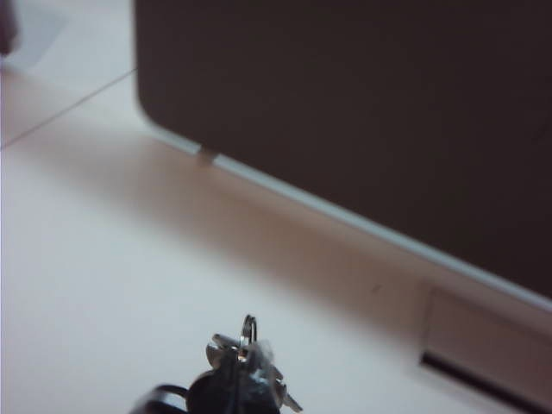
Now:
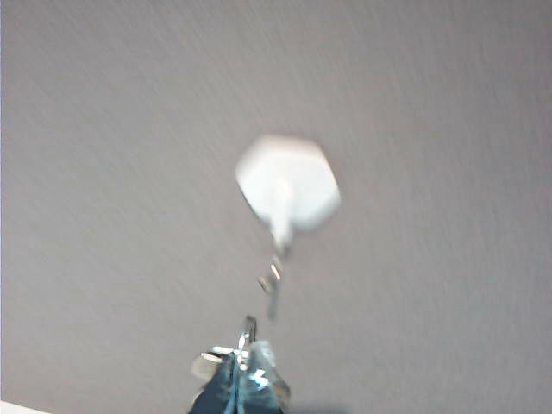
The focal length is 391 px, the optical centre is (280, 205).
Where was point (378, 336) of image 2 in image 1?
out of view
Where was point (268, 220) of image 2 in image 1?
out of view
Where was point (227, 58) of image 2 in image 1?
out of view
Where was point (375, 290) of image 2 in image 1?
out of view
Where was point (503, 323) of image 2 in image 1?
out of view
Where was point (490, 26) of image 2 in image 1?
out of view
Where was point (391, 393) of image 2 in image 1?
out of view
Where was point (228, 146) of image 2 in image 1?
out of view
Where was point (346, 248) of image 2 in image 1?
out of view
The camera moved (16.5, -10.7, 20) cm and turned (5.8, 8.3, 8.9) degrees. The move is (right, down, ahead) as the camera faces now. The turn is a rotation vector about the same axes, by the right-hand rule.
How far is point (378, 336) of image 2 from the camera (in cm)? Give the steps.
Same point in image 1: out of view, so can't triangulate
Depth by eye: about 16.8 cm
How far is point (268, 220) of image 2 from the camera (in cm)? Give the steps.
Same point in image 1: out of view, so can't triangulate
Depth by eye: about 13.8 cm
